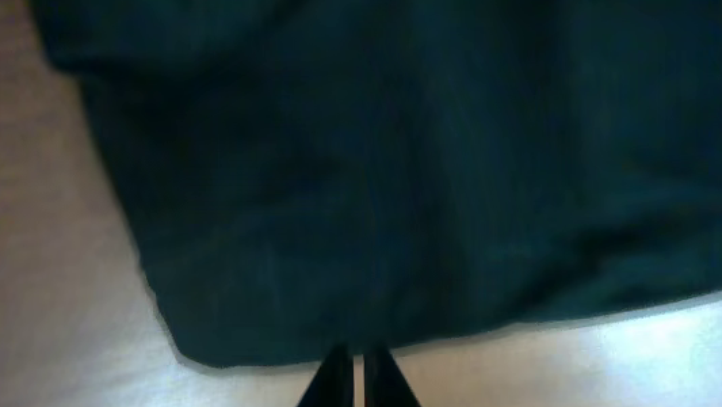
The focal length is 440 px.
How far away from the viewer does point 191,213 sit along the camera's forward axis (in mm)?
186

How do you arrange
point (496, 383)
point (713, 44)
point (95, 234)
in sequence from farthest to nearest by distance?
point (496, 383)
point (95, 234)
point (713, 44)

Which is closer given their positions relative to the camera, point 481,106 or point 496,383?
point 481,106

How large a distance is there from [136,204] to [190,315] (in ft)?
0.18

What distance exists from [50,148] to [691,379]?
1.015 ft

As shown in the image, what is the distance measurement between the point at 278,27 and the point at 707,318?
0.23 metres

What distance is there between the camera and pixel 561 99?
17.0 centimetres

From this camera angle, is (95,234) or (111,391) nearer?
(95,234)

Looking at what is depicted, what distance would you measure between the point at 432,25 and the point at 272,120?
0.07 meters

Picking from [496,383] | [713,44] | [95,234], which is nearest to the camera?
[713,44]

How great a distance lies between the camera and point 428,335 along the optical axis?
0.655ft

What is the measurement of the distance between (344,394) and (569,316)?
16.0 cm

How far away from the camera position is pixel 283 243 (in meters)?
0.19

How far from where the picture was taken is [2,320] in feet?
0.66

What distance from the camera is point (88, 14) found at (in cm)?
15.8

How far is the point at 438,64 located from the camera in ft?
0.54

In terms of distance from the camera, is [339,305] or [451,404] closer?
[339,305]

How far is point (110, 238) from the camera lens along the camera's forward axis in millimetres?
189

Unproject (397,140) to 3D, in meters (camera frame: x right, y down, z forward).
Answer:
(0.015, -0.025, 0.175)

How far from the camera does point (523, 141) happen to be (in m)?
0.17

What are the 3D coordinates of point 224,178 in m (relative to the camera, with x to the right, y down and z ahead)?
(-0.056, -0.010, 0.180)

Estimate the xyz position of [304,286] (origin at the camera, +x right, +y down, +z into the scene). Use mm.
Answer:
(-25, 37, 193)

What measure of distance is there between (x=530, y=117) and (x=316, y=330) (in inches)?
5.06
